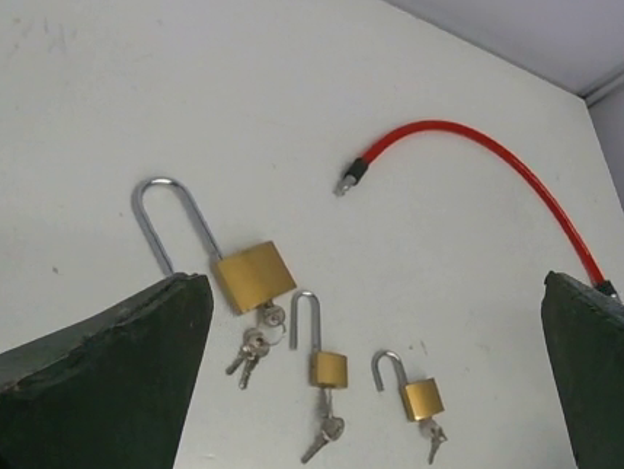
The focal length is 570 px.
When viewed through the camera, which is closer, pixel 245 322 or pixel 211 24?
pixel 245 322

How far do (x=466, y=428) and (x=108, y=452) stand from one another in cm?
48.3

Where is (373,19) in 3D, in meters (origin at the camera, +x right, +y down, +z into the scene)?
(0.078, -0.274, 0.713)

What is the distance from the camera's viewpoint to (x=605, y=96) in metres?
0.970

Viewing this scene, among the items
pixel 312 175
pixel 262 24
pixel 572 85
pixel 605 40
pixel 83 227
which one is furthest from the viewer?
pixel 572 85

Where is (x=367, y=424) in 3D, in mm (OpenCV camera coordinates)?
(46, 157, 474)

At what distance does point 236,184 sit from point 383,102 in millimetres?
239

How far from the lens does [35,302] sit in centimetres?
38.5

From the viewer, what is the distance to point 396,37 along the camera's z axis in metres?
0.727

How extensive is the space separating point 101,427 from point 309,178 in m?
0.458

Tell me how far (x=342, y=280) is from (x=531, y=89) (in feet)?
1.802

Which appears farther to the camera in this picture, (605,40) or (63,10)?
(605,40)

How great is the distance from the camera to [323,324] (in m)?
0.491

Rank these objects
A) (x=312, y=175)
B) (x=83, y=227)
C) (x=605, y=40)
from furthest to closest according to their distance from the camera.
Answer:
(x=605, y=40), (x=312, y=175), (x=83, y=227)

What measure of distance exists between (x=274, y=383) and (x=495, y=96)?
0.558 meters

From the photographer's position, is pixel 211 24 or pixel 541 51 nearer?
pixel 211 24

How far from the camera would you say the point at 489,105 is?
2.572 feet

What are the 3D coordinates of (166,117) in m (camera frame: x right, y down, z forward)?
(-0.122, -0.099, 0.492)

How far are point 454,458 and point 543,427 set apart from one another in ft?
0.447

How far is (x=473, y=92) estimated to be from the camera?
0.774m

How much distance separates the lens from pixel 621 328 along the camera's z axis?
0.097 metres

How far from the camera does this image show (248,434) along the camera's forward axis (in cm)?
42.1

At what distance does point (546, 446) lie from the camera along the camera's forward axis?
573 millimetres
